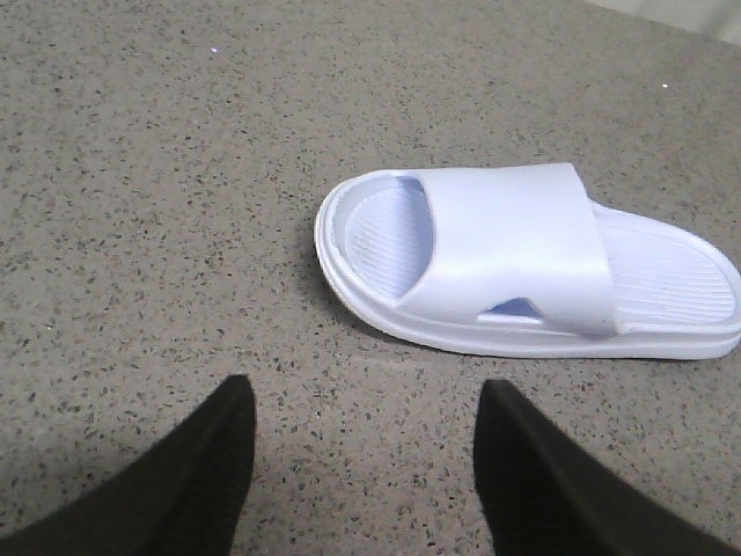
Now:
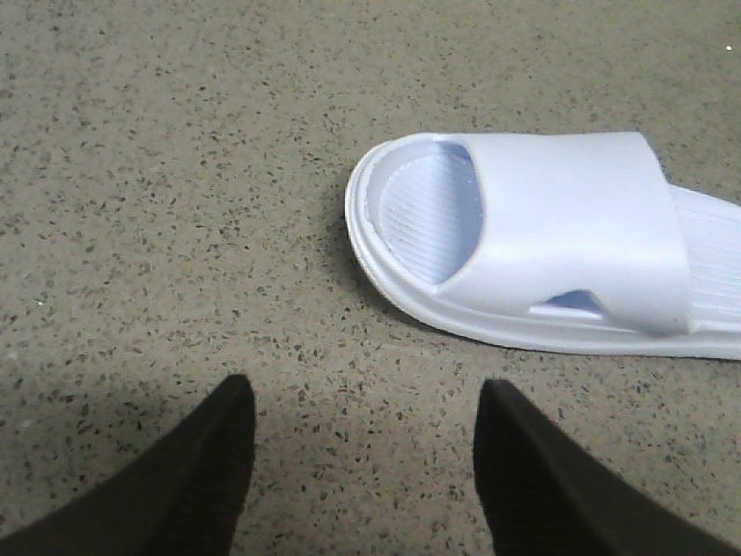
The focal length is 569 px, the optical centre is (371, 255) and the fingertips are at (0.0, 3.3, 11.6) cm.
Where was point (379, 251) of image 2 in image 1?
[344, 272]
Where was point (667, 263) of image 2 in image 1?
[591, 272]
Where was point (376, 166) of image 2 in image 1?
[341, 199]
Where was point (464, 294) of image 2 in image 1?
[421, 306]
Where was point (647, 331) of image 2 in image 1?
[583, 334]
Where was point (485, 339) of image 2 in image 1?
[443, 347]
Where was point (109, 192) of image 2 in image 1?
[107, 231]
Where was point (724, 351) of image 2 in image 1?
[658, 351]
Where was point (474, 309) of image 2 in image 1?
[430, 319]
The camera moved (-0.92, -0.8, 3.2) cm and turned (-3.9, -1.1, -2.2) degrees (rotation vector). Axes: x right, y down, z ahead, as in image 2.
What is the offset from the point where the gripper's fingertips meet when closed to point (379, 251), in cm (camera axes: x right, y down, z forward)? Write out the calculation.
Match in image 1: (344, 272)
Lens distortion: small
Corrected for the turn = (344, 272) rotated by (3.9, 1.1, 2.2) degrees = (355, 232)
Parallax in x = 355 - 379 = -24 px
Pixels from centre = 355 - 371 = -16 px
Depth = (focal length * move right - pixels from centre * move ahead) / parallax = (569 * (-0.92) - (-16) * 3.2) / (-24) = (-523.48 - (-51.2)) / (-24) = -472.28 / (-24) = 19.7 cm
Right of the camera = (x - centre x) * depth / focal length = (379 - 371) * 19.7 / 569 = 0.3 cm
Down from the camera = (y - centre y) * depth / focal length = (251 - 255) * 19.7 / 569 = -0.1 cm
Offset = (right, down, depth) - fingertips = (0.3, -0.1, 19.7) - (0.0, 3.3, 11.6) = (0.3, -3.4, 8.1) cm
Between the fingers? no
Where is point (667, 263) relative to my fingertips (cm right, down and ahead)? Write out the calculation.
Match in image 1: (591, 272)
Lens distortion: small
Corrected for the turn = (591, 272) rotated by (3.9, 1.1, 2.2) degrees = (604, 242)
Parallax in x = 604 - 667 = -63 px
Pixels from centre = 604 - 371 = 233 px
Depth = (focal length * move right - pixels from centre * move ahead) / parallax = (569 * (-0.92) - 233 * 3.2) / (-63) = (-523.48 - 745.6) / (-63) = -1269.08 / (-63) = 20.1 cm
Right of the camera = (x - centre x) * depth / focal length = (667 - 371) * 20.1 / 569 = 10.5 cm
Down from the camera = (y - centre y) * depth / focal length = (263 - 255) * 20.1 / 569 = 0.3 cm
Offset = (right, down, depth) - fingertips = (10.5, 0.3, 20.1) - (0.0, 3.3, 11.6) = (10.5, -3.0, 8.5) cm
Between the fingers? no
